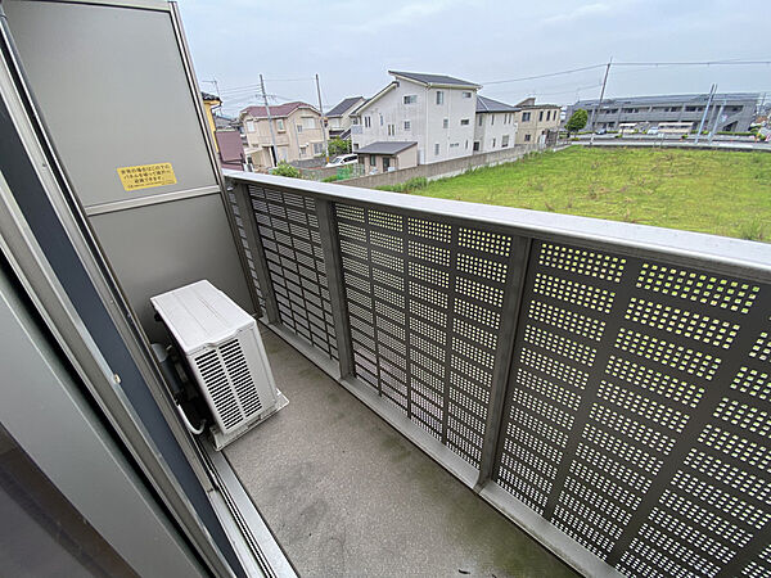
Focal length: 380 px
The overall length of the metal railing post seen at x=503, y=357 works out to 1.0 meters.
From where the picture was taken, the metal railing post seen at x=503, y=357 is about 1.5 meters away.
In camera coordinates, the perforated metal panel seen at x=427, y=317 has a depth of 1.6 meters.
The perforated metal panel seen at x=427, y=317 lies at a distance from the metal railing post seen at x=503, y=357 of about 0.3 meters.
